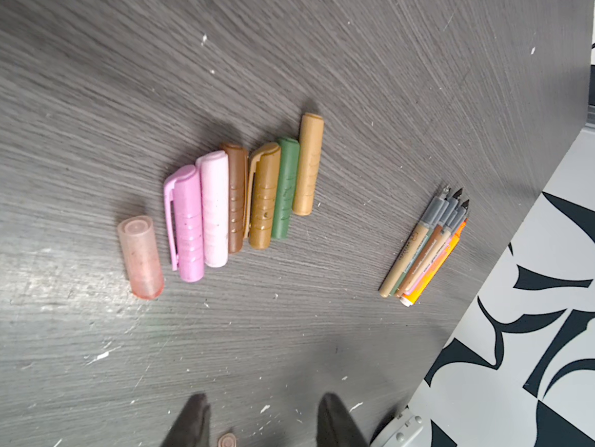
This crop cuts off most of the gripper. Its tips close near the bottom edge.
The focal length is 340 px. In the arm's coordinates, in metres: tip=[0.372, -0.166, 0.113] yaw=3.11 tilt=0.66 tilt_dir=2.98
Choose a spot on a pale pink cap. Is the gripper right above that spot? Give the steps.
Pale pink cap: pixel (137, 238)
Going straight down, the gripper lands at: (138, 256)
Gap right in the picture ≈ 0.002 m
Gap up in the picture ≈ 0.008 m
Picture right, in the arm's axes = (cos(yaw), sin(yaw)) = (cos(3.11), sin(3.11)) = (-1.000, 0.032)
Picture up, in the arm's axes = (-sin(yaw), cos(yaw)) = (-0.032, -1.000)
Move = gap right × picture right + gap up × picture up = 0.002 × (-1.000, 0.032) + 0.008 × (-0.032, -1.000) = (-0.002, -0.008) m
Goal = tip + move = (0.372, -0.166) + (-0.002, -0.008) = (0.370, -0.174) m
Length of the move = √((-0.002)² + (-0.008)²) = 0.008 m
Lined up (within 0.02 m)? 0.008 < 0.02, so yes
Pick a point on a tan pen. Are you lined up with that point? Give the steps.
Tan pen: pixel (264, 163)
Going straight down, the gripper lands at: (138, 256)
Gap right in the picture ≈ 0.072 m
Gap up in the picture ≈ 0.022 m
Picture right, in the arm's axes = (cos(yaw), sin(yaw)) = (cos(3.11), sin(3.11)) = (-1.000, 0.032)
Picture up, in the arm's axes = (-sin(yaw), cos(yaw)) = (-0.032, -1.000)
Move = gap right × picture right + gap up × picture up = 0.072 × (-1.000, 0.032) + 0.022 × (-0.032, -1.000) = (-0.073, -0.020) m
Goal = tip + move = (0.372, -0.166) + (-0.073, -0.020) = (0.299, -0.186) m
Length of the move = √((-0.073)² + (-0.020)²) = 0.076 m
Lined up (within 0.02 m)? 0.076 ≥ 0.02, so no
